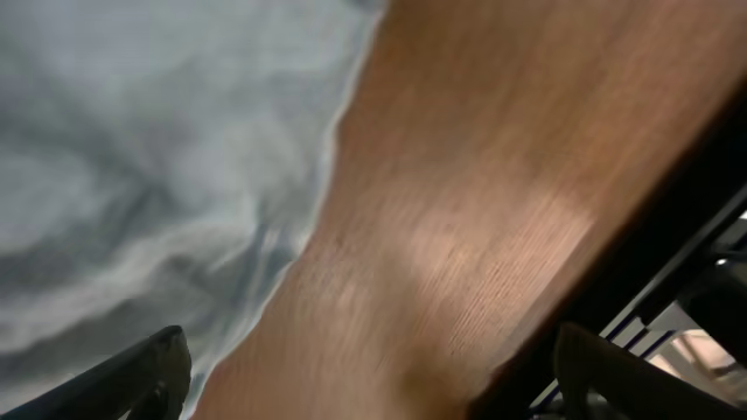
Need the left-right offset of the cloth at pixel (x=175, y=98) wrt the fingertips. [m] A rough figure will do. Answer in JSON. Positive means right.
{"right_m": -0.05}
